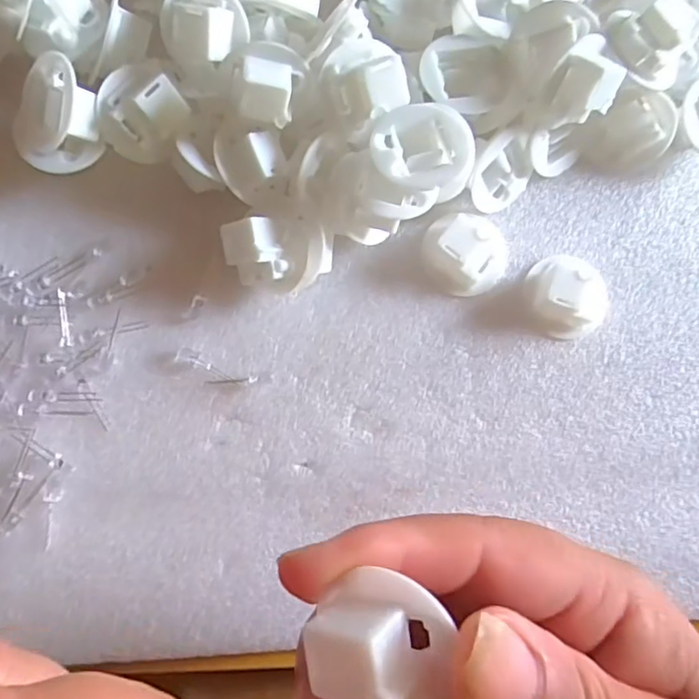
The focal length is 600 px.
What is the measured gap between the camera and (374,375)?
0.226 metres

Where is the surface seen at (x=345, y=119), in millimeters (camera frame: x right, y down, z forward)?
(-1, -80, 208)

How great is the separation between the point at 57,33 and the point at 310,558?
7.93 inches

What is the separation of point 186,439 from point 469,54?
0.175 m

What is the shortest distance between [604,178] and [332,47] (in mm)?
123

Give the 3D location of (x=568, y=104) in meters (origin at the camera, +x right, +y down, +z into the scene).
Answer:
(0.077, -0.086, 0.208)

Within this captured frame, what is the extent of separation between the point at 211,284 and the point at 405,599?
0.148 m

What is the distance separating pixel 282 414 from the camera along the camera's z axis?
0.726 feet

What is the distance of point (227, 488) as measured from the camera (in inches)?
8.48

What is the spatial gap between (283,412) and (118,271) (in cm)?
8.1

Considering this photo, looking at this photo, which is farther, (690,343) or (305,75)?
(690,343)

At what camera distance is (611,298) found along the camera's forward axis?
9.33 inches

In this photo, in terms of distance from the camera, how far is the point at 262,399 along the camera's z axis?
221mm

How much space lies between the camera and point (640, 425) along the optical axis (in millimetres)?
230

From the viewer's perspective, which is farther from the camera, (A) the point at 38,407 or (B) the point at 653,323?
(B) the point at 653,323

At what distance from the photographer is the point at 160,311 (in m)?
0.222

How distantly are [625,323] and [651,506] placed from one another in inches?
2.77

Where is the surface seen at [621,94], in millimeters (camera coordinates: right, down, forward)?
(102, -96, 225)

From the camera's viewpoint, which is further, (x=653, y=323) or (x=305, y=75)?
(x=653, y=323)

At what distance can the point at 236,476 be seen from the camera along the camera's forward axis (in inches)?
8.53

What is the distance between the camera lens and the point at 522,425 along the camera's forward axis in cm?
22.7
